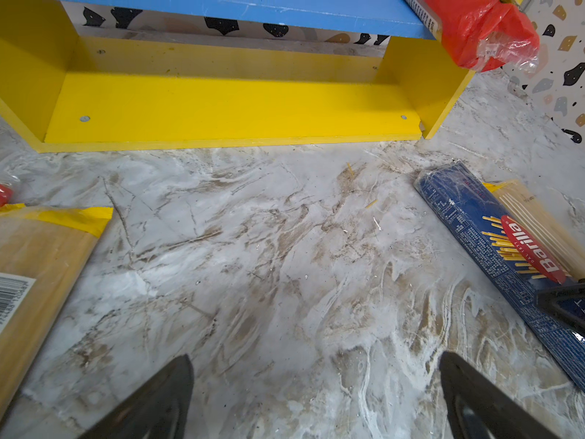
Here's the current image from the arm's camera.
[request] Calling sorted(objects, key=lambda o: o.y) on pixel coordinates with y pointing down, which is first, the red-ended spaghetti pack near [487, 34] or the blue Barilla pack near [521, 267]?
[reply] The red-ended spaghetti pack.
[request] I want a half-size crop that excludes the blue Barilla pack near [521, 267]. Which half do I discard, right or left?
[reply] Right.
[request] Scanning the photo from top to bottom, do you reach the red-ended spaghetti pack near [487, 34] after the blue Barilla pack near [521, 267]?
[reply] No.
[request] If only the red-ended spaghetti pack near [487, 34] can be moved, which way, left or right, should it go in the camera image to line up with the gripper?
[reply] Left.
